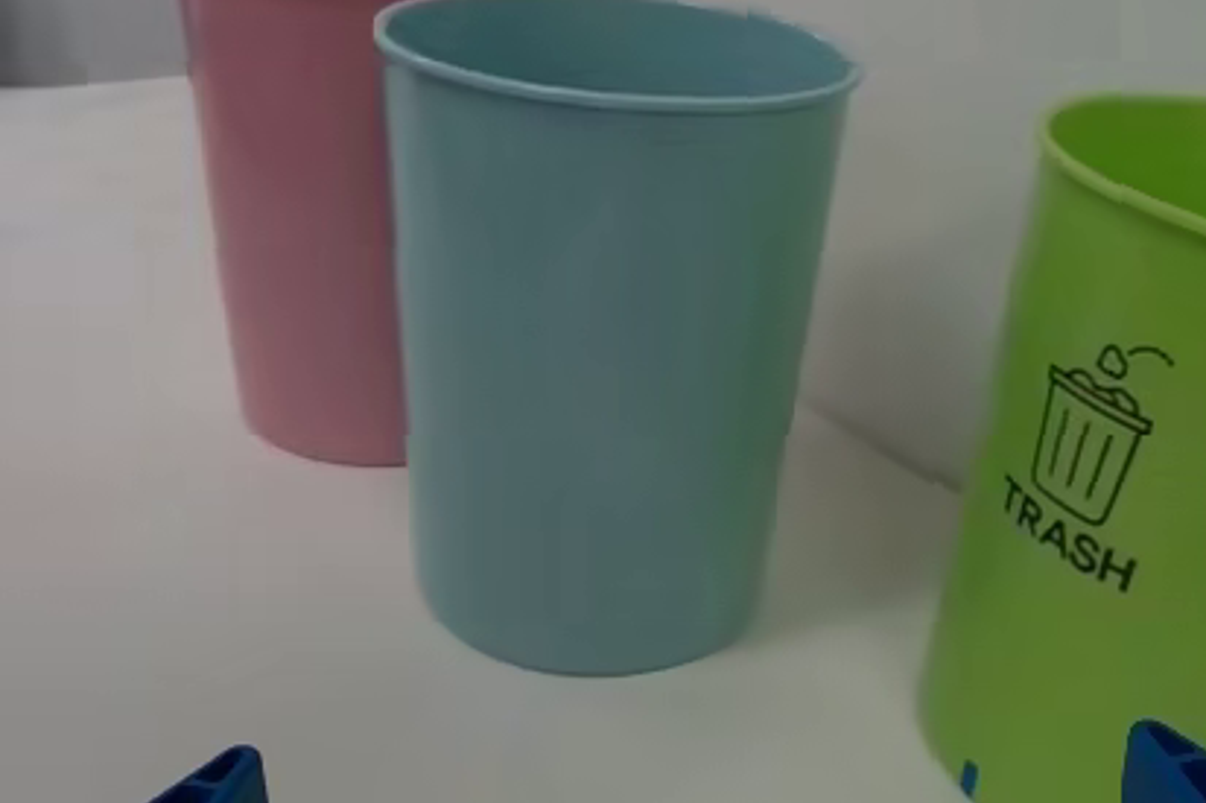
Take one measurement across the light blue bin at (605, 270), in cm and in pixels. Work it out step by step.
Real size ≈ 14.0 cm
Edge pixels: (404, 331), (804, 331)
Apparent size = 804 - 404 = 400 px
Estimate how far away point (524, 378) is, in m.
0.38
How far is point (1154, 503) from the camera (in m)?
0.31
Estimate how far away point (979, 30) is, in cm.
49.0
